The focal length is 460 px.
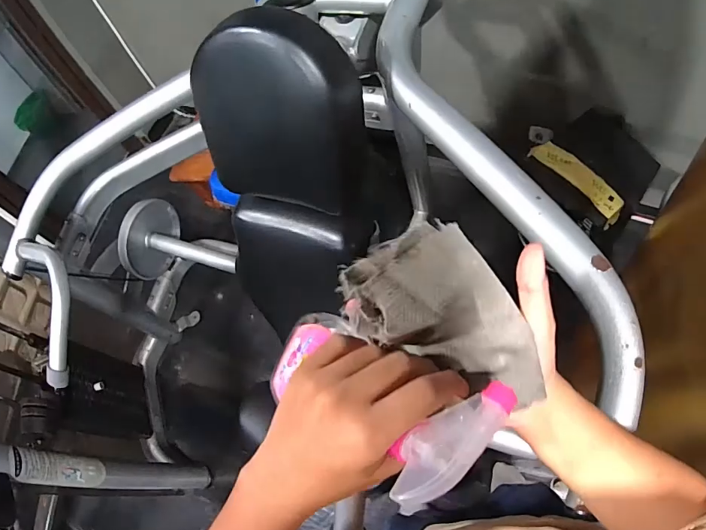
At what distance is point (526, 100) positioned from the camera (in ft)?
4.080

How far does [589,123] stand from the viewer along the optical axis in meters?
1.087

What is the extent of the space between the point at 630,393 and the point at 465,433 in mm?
247

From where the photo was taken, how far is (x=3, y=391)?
44.42 inches

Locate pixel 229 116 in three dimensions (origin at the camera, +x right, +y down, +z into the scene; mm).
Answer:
(-176, -202, 604)

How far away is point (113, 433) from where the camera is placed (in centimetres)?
125.6

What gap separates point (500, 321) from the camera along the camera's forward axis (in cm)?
28.9

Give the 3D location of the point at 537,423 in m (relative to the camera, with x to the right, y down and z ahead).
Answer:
(0.138, 0.123, 0.317)

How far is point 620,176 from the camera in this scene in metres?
1.123

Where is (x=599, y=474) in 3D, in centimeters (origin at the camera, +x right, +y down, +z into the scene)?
(18.5, 16.5, 29.4)

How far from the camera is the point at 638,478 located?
28.0 cm

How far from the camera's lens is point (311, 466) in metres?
0.245

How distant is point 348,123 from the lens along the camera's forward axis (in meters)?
0.552
